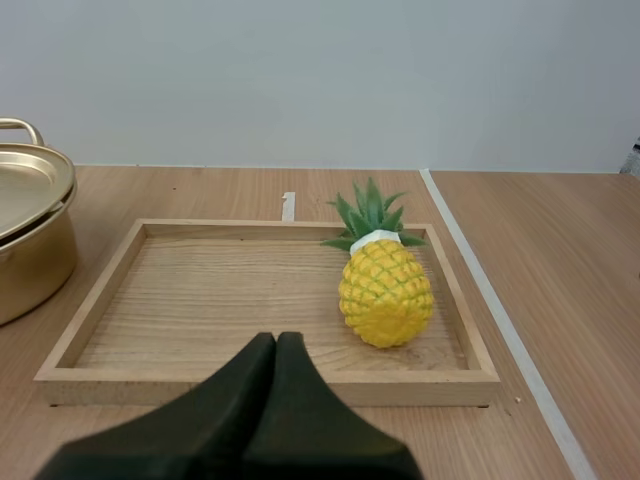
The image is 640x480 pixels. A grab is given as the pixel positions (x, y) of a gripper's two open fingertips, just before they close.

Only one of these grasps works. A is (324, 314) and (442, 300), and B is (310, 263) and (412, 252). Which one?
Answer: A

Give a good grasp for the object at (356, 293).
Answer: [[323, 286], [448, 310]]

